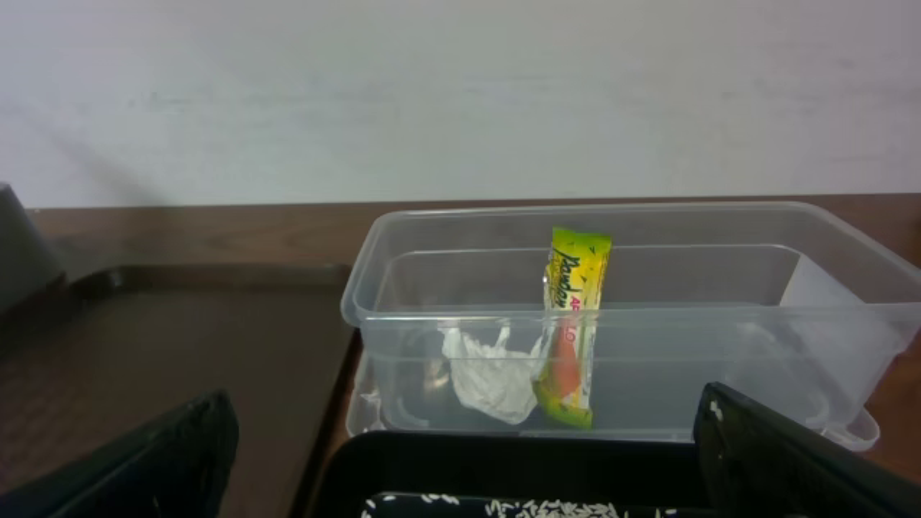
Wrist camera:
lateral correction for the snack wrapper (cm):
right by 8.0
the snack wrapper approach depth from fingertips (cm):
21.7
